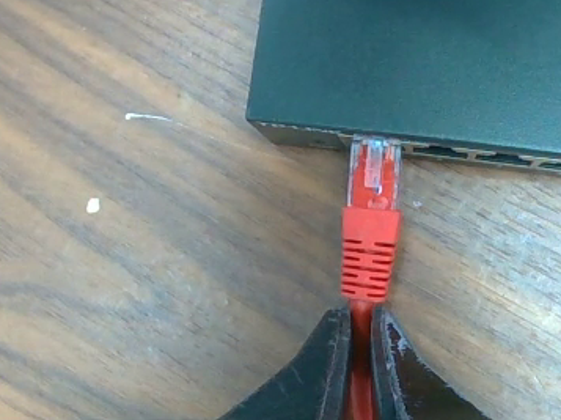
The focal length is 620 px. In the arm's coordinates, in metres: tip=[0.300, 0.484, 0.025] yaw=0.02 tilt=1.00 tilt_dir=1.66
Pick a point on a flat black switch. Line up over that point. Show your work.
Flat black switch: at (558, 5)
Spot straight below the gripper: (360, 324)
Gap right in the image ~ 0.045 m
Gap up in the image ~ 0.067 m
Image right, in the arm's axes = (cos(yaw), sin(yaw)) = (cos(0.02), sin(0.02)) = (1.000, 0.020)
Image up, in the arm's axes = (-sin(yaw), cos(yaw)) = (-0.020, 1.000)
Move = gap right * image right + gap up * image up = 0.045 * (1.000, 0.020) + 0.067 * (-0.020, 1.000) = (0.044, 0.068) m
Goal = tip + move = (0.300, 0.484) + (0.044, 0.068) = (0.344, 0.552) m
Length of the move = sqrt(0.044**2 + 0.068**2) = 0.081 m
Already lined up (within 0.02 m)? 0.081 >= 0.02, so no
